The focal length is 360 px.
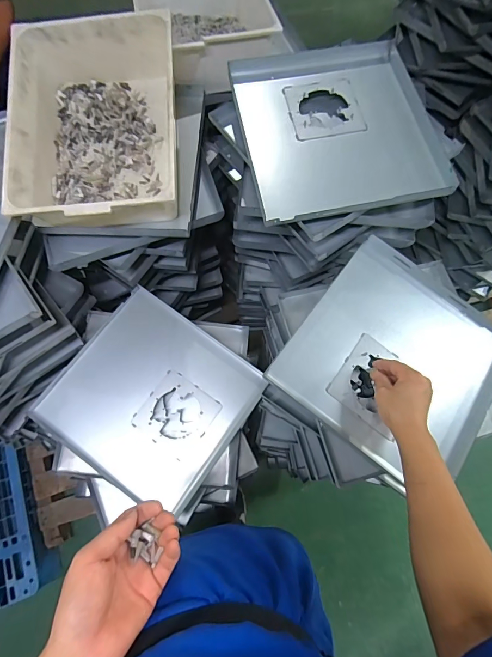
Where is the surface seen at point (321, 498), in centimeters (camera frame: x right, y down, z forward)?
(25.6, 57.7, 123.0)

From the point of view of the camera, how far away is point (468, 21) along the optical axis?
0.83 meters

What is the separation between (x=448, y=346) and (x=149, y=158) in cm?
65.6

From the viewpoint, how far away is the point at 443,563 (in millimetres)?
391

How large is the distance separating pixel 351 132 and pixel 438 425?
1.757ft

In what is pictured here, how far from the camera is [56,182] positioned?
0.68 meters

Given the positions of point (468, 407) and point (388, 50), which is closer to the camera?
point (468, 407)

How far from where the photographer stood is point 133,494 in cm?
66.4

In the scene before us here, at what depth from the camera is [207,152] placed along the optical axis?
0.77m

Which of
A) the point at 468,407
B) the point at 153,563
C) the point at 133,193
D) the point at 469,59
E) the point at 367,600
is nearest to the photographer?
the point at 153,563

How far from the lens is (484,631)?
1.097 feet

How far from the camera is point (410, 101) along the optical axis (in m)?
0.65

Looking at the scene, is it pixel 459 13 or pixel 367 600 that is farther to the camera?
pixel 367 600

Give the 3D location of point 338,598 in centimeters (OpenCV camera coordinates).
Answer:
(29.2, 85.4, 114.9)

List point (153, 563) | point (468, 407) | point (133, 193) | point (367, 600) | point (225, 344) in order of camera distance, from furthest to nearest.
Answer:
point (367, 600) > point (225, 344) > point (133, 193) > point (468, 407) > point (153, 563)

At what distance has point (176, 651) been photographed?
1.011 feet

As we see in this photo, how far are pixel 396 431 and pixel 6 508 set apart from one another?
3.776 ft

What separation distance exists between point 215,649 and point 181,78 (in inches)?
34.40

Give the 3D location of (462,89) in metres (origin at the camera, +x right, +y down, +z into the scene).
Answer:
(0.577, -0.638, 0.968)

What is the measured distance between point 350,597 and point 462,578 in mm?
981

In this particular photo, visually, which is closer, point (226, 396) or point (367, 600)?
point (226, 396)

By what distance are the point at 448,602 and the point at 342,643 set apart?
1006 millimetres

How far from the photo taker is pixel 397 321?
64.5 centimetres
